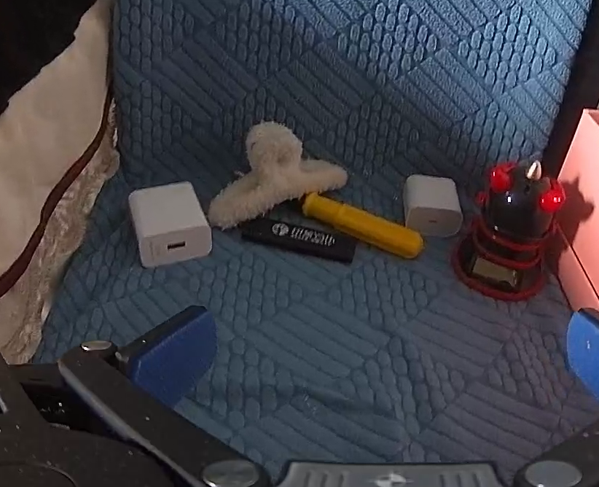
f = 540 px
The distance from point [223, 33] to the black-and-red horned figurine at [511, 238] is 25.9 cm.
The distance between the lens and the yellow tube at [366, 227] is 40.1 cm.
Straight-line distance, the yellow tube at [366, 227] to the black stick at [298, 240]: 5.2 cm.
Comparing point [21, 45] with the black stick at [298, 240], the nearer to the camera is point [21, 45].
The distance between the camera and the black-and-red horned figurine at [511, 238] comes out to 36.3 cm.
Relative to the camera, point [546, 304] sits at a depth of 36.7 cm.
